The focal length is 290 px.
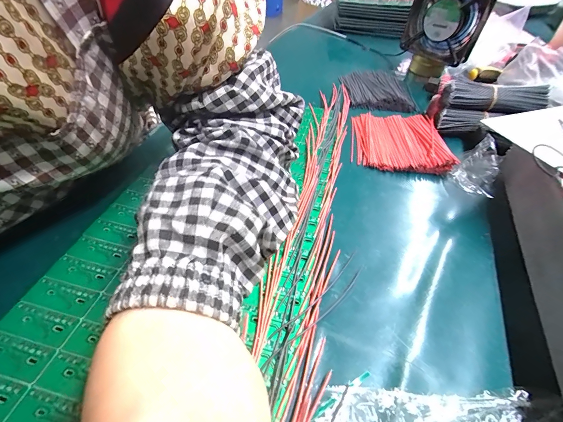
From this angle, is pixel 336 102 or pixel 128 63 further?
pixel 336 102

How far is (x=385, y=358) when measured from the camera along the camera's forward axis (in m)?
0.19

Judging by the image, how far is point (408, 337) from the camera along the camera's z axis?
20.3 cm

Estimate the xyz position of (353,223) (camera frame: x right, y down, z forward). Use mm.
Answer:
(70, 12, 280)

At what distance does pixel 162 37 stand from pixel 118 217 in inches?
6.12

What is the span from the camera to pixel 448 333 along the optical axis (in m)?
0.20

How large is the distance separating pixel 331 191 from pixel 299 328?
0.486ft

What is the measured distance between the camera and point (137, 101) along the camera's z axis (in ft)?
0.84

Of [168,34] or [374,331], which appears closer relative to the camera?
[168,34]

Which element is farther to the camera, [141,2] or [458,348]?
[458,348]

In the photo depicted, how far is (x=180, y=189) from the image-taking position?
0.572 feet

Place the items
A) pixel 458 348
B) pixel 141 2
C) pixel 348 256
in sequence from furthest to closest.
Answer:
pixel 348 256
pixel 458 348
pixel 141 2

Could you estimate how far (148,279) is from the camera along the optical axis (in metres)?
0.14

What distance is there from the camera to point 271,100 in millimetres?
240

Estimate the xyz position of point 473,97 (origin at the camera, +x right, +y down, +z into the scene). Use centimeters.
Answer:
(24.7, -14.6, 37.5)

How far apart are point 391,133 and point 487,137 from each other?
4.25 inches

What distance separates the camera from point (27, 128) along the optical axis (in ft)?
0.58

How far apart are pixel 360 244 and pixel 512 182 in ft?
0.59

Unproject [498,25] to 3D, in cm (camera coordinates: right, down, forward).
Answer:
(50.7, -43.3, 67.8)

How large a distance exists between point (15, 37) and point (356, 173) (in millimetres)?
294

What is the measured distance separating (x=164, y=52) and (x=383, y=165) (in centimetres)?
25.1

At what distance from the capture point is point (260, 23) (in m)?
0.22

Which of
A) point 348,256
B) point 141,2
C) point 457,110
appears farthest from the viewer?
point 457,110
